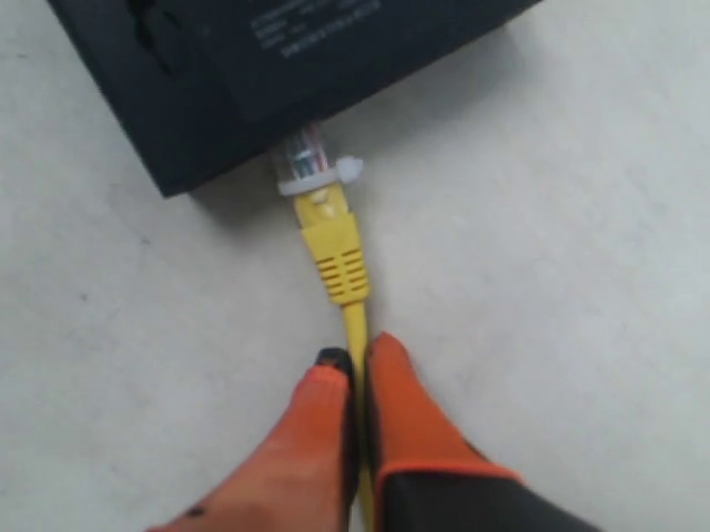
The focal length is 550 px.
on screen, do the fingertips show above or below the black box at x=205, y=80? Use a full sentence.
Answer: In the 2D image, the fingertips are below the black box at x=205, y=80.
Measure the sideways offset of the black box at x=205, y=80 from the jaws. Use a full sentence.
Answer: Compared with the fingertips, the black box sits off to the side by 26 mm left.
